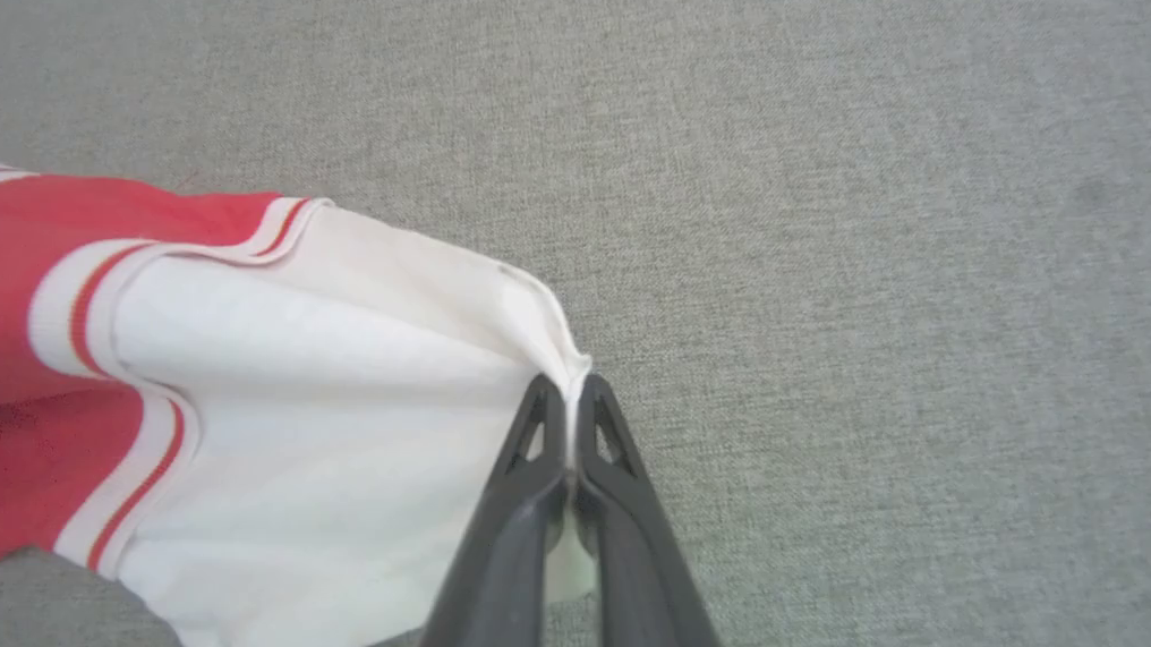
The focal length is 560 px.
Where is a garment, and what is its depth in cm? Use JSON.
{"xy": [167, 385], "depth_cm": 12.9}
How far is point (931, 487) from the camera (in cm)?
11.5
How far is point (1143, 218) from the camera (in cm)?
13.0
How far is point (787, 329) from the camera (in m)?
0.128
